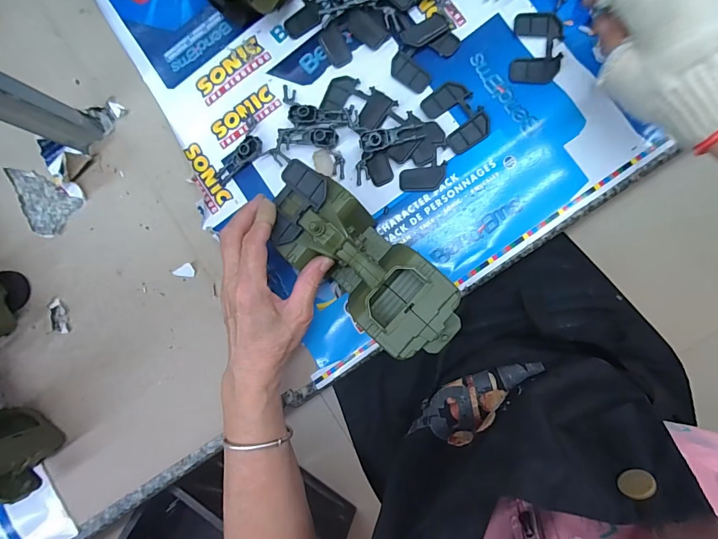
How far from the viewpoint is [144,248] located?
43.7 cm

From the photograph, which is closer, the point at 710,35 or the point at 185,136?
the point at 710,35

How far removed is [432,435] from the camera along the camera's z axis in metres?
0.345

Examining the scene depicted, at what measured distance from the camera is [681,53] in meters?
0.248

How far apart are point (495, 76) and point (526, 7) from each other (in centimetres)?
7.2

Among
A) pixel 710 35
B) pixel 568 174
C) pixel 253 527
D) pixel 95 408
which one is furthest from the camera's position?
pixel 95 408

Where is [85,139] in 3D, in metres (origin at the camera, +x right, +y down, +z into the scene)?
(-0.289, -0.139, 0.433)

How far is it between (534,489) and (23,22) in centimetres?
67.3

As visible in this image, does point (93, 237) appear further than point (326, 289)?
Yes

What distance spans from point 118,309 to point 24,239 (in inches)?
5.55

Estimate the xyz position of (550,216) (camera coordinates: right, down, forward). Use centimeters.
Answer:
(18.4, -5.1, 36.1)

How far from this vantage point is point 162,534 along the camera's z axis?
986mm

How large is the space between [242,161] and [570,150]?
12.89 inches

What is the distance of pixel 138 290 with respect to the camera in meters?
0.436

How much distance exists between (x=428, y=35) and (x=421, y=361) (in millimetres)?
376

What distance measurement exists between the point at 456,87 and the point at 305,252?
0.731 ft

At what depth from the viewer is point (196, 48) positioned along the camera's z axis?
0.436 metres

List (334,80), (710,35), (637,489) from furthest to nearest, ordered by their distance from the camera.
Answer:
1. (334,80)
2. (710,35)
3. (637,489)

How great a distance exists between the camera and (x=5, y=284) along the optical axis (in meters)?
0.445

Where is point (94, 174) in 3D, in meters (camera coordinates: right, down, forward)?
(-0.298, -0.108, 0.459)

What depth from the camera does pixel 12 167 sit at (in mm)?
474

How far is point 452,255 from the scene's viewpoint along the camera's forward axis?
376mm

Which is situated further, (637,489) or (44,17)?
(44,17)
